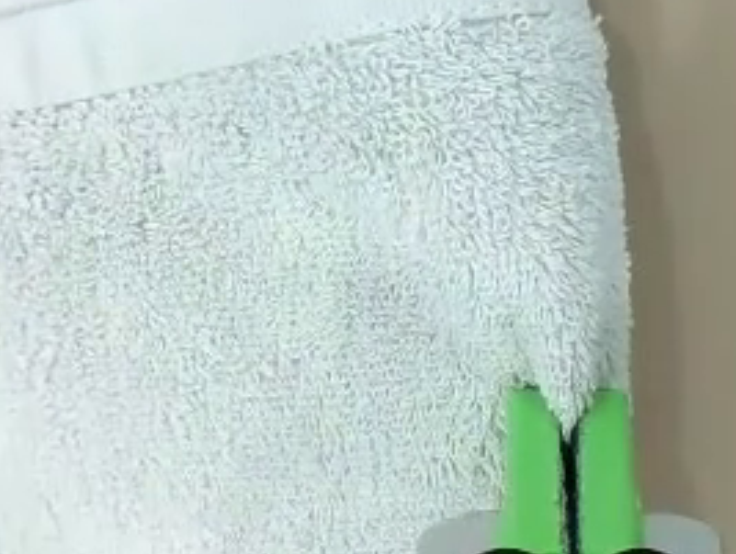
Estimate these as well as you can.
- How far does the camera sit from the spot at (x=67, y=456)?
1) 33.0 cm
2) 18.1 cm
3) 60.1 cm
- 2
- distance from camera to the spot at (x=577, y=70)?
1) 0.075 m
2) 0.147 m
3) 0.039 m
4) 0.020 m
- 2
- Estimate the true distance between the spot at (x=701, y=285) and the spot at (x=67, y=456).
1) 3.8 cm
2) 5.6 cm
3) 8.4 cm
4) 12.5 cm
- 4
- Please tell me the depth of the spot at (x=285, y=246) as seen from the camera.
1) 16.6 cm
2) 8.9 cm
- 1
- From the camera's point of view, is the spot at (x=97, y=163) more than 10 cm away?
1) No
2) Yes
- 2
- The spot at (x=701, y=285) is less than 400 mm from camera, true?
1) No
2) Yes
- 2
